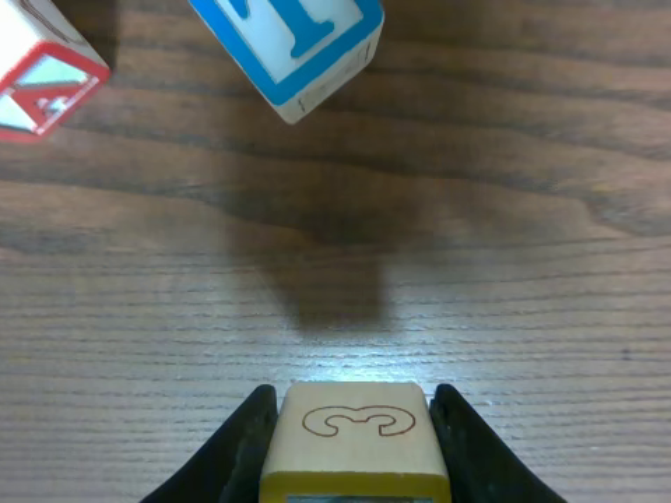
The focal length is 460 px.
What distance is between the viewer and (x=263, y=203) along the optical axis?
12.8 cm

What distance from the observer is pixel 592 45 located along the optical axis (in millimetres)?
121

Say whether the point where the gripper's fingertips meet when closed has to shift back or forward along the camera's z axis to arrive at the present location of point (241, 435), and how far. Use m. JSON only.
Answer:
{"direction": "back", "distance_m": 0.024}

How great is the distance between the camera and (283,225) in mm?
129

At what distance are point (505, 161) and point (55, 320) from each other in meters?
0.137

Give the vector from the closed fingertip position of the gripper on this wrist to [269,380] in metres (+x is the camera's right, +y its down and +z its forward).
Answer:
(-0.021, 0.005, 0.041)

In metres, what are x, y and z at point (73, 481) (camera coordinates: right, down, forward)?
(-0.081, 0.071, 0.141)

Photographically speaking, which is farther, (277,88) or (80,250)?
(80,250)

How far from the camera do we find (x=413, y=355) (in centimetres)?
13.5

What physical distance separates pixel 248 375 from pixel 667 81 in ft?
0.477

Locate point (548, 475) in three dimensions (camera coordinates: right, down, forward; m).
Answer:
(0.068, 0.071, 0.141)

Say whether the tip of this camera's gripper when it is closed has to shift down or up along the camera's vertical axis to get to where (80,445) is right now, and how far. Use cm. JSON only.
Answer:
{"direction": "down", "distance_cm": 2.5}

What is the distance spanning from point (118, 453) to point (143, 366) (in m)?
0.030

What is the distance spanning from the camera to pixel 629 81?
12.3 cm

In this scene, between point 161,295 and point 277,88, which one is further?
point 161,295

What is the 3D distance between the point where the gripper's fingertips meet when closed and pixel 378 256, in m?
0.049

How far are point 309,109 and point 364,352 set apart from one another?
0.232 ft

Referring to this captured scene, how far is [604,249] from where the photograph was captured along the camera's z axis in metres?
0.130

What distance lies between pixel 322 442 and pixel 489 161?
8.9 cm

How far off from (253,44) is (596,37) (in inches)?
3.67

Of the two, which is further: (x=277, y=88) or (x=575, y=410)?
(x=575, y=410)

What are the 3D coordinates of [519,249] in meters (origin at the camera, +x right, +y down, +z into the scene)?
(0.053, -0.001, 0.130)

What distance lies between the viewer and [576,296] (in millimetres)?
132

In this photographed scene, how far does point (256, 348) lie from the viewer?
13.5cm

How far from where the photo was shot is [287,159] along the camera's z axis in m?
0.126
